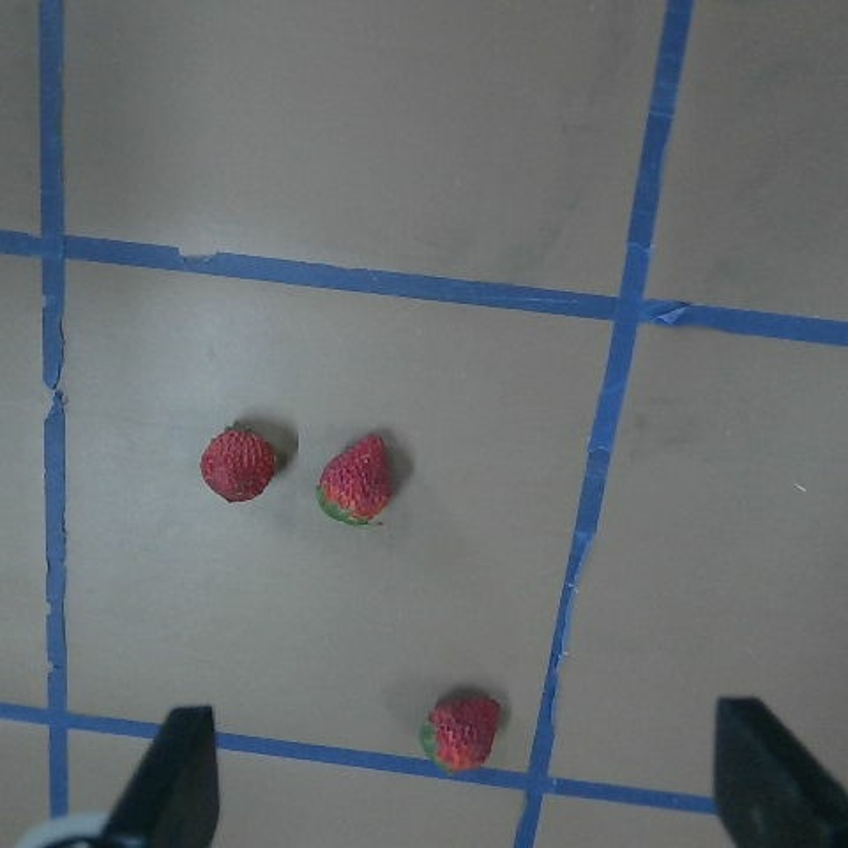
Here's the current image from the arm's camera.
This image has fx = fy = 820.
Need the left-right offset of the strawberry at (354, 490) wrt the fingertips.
left 0.032 meters
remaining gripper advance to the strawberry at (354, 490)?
about 0.182 meters
